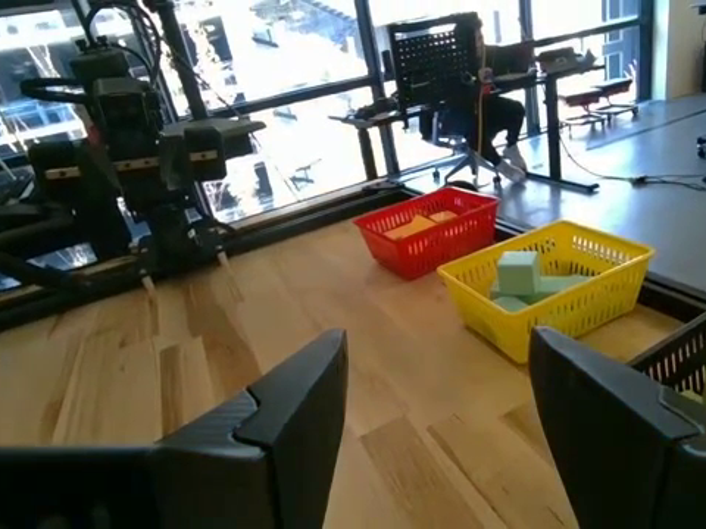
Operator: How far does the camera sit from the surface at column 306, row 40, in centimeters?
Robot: 374.5 cm
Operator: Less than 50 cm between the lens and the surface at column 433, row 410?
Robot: yes
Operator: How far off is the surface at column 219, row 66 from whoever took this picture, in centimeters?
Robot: 366.7 cm
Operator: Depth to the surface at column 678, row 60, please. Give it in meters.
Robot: 4.760 m
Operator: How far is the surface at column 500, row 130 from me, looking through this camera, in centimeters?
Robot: 324.0 cm
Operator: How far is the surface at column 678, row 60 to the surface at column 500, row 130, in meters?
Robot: 3.135 m
